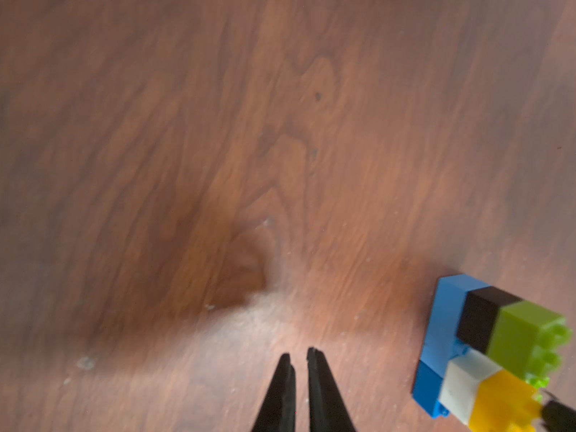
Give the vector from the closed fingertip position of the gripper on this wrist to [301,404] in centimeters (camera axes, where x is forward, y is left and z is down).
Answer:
(4.5, -0.1, 5.1)

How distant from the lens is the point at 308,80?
98 mm

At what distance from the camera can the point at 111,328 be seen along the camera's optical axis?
3.66 inches

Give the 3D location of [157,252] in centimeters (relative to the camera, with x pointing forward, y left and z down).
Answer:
(9.3, 4.7, 1.2)

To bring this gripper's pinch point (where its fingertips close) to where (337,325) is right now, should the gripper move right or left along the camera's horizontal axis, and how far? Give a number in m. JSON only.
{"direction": "right", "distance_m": 0.021}

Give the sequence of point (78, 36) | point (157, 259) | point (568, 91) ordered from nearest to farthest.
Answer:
point (78, 36)
point (157, 259)
point (568, 91)

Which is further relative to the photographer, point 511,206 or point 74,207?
point 511,206

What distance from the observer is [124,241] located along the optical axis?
3.47 inches

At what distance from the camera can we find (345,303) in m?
0.133

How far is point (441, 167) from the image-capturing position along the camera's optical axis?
0.138m

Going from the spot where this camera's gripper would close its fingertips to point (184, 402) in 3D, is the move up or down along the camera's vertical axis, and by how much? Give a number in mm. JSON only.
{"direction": "down", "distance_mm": 27}

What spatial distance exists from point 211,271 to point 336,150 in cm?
7.4

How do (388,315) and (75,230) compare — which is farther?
(388,315)

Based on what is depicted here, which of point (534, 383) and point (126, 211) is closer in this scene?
point (126, 211)

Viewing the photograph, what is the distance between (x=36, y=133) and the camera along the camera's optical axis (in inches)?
2.93

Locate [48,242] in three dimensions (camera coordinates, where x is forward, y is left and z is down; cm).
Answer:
(8.1, 7.4, 0.8)

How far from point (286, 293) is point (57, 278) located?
0.272ft

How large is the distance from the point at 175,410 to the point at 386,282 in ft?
0.397

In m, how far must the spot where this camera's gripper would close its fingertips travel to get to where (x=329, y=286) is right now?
0.039

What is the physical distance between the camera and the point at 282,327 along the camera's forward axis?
0.398ft

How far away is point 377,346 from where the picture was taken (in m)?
0.153

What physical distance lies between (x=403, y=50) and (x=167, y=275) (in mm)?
139

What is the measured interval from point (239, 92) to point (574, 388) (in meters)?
0.656

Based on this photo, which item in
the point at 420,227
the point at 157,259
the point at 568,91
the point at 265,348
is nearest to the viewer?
the point at 157,259

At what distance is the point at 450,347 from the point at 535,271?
149 mm

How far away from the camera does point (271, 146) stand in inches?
3.90

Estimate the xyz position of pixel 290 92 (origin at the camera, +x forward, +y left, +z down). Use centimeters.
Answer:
(9.7, -0.1, -4.6)
